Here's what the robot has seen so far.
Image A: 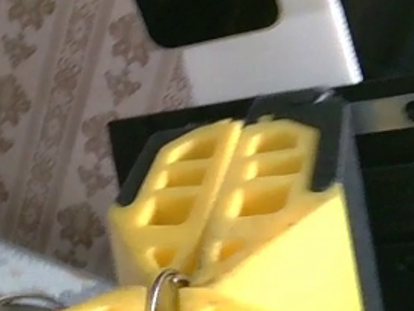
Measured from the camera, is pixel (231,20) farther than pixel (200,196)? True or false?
True.
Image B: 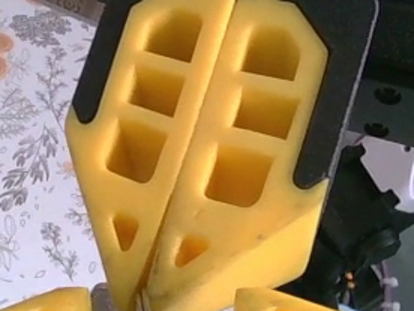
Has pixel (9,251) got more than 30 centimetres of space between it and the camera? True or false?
True.
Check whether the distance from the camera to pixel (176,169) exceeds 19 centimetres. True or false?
False.
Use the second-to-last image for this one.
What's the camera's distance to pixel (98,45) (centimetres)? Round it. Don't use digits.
Seventy-one centimetres.
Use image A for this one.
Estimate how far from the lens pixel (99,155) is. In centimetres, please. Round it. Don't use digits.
Seventy-six centimetres.
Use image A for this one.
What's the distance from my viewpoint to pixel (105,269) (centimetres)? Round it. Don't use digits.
Eighty-two centimetres.
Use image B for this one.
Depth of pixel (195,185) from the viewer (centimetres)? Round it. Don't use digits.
Ten centimetres.
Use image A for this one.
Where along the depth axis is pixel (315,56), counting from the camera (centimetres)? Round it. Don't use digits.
Eighteen centimetres.
